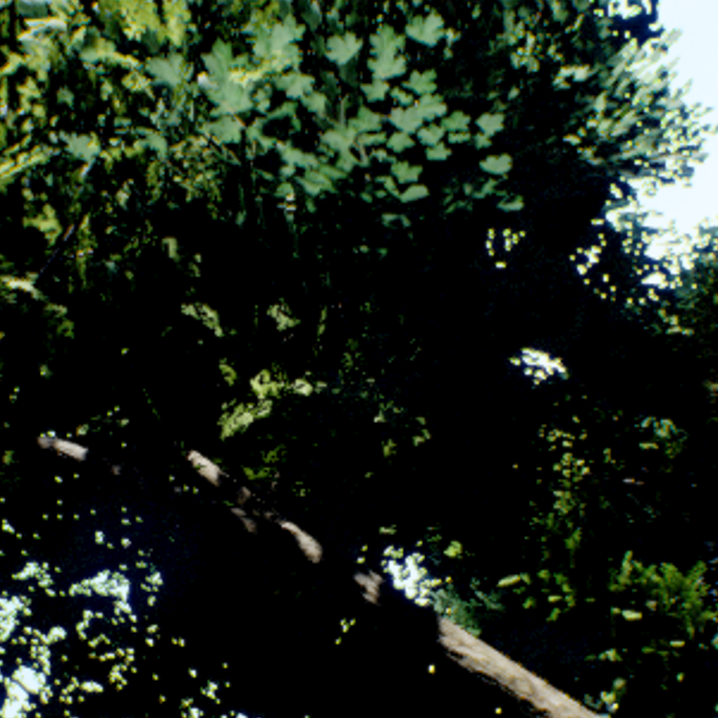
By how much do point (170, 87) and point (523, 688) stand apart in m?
8.77

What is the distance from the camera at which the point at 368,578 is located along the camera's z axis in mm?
8648

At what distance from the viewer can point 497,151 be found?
20.3 meters

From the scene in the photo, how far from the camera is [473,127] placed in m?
18.8

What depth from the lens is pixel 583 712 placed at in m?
7.50

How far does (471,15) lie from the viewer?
17068 millimetres

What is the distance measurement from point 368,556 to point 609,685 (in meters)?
26.2

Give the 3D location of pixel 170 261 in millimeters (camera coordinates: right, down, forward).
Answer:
(-3400, -1648, 13565)

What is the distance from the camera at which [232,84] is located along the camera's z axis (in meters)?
10.7

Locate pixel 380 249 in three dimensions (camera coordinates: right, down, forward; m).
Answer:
(0.31, -1.92, 14.76)

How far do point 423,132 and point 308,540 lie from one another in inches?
280

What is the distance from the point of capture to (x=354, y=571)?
8730 mm

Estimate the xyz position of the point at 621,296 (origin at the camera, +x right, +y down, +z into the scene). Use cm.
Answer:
(1202, -252, 3840)

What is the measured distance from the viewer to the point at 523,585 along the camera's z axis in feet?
171

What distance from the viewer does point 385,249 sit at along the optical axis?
14.8 meters

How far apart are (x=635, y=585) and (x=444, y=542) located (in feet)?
41.2
